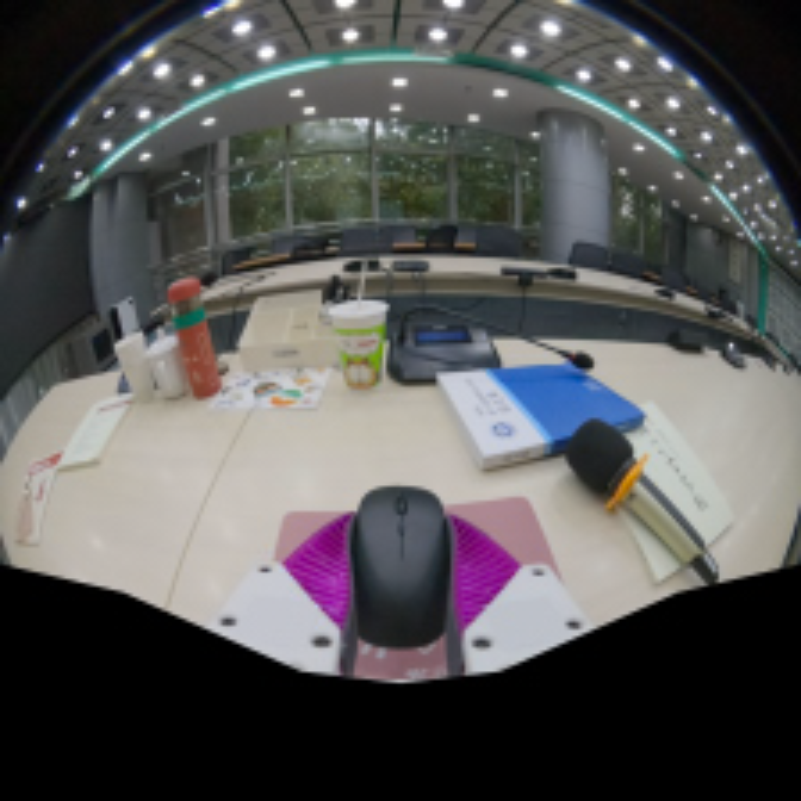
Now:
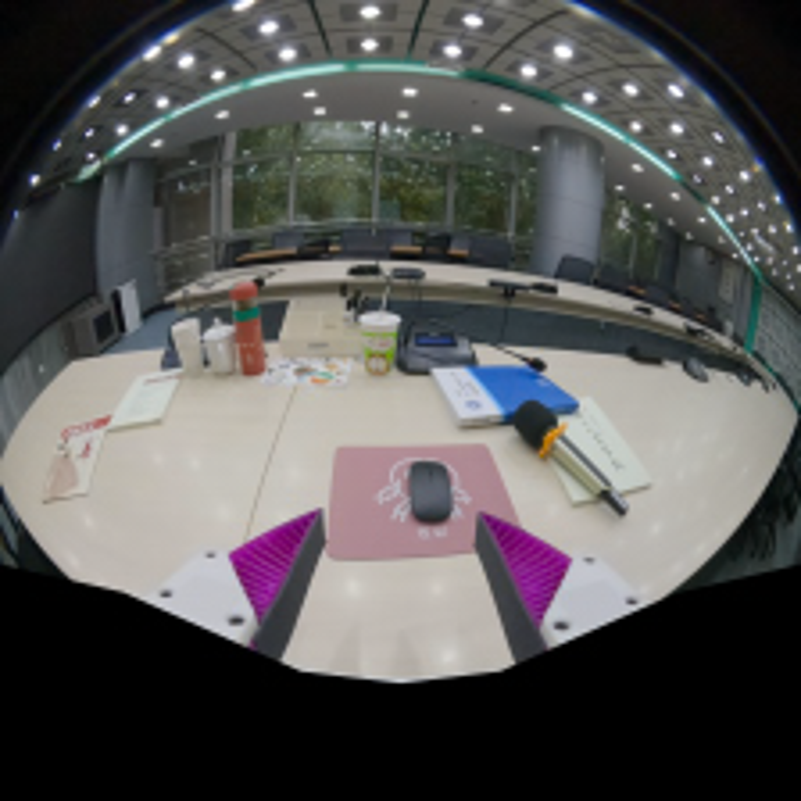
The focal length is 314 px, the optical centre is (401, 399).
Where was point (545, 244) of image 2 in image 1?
[554, 232]
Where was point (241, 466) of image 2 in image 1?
[161, 536]
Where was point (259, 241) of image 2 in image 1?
[259, 248]
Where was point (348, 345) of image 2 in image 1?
[323, 349]
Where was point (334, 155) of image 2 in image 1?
[330, 157]
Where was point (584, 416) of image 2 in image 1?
[651, 432]
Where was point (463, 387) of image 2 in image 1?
[485, 402]
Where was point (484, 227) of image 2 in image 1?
[490, 220]
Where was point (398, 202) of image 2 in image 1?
[401, 202]
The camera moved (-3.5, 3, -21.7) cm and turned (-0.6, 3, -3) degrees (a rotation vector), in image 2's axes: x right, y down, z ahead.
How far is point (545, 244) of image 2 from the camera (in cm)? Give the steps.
Match in image 1: (554, 232)
Lens distortion: too large to triangulate
Depth ≈ 357.5 cm
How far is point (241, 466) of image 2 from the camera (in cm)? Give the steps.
Match in image 1: (161, 536)
Lens distortion: too large to triangulate
Depth ≈ 45.2 cm
